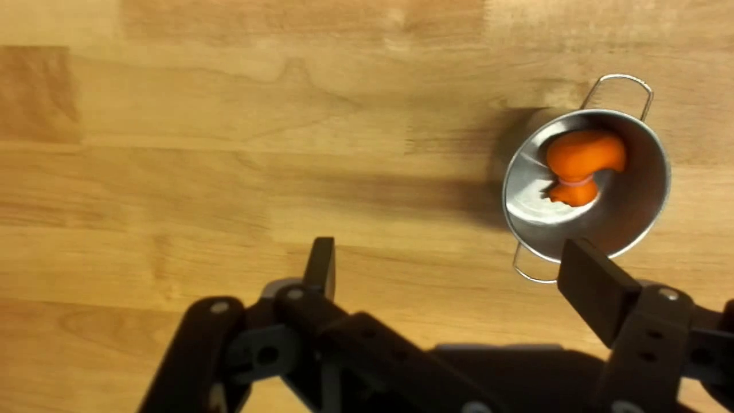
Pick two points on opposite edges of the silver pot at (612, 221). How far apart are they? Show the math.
Physical span ≈ 10.8 cm
Edge pixels: (502, 197), (667, 158)
Span in the image = √((667 - 502)² + (197 - 158)²) = 170 px
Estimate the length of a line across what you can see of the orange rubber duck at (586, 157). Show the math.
Physical span ≈ 5.2 cm
Edge pixels: (585, 129), (588, 203)
Span in the image = √((588 - 585)² + (203 - 129)²) = 74 px
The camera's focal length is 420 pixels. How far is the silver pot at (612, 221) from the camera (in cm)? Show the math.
Distance = focal length × physical span / span in the image = 420 × 10.8 / 170 = 26.7 cm
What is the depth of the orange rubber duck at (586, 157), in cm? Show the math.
Distance = focal length × physical span / span in the image = 420 × 5.2 / 74 = 29.5 cm
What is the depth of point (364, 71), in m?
0.310
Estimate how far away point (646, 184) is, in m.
0.257
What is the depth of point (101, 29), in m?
0.326
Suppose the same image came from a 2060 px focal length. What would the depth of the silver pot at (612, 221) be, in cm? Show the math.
Distance = focal length × physical span / span in the image = 2060 × 10.8 / 170 = 130.9 cm
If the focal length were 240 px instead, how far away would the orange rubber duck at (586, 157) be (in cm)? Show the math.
Distance = focal length × physical span / span in the image = 240 × 5.2 / 74 = 16.9 cm
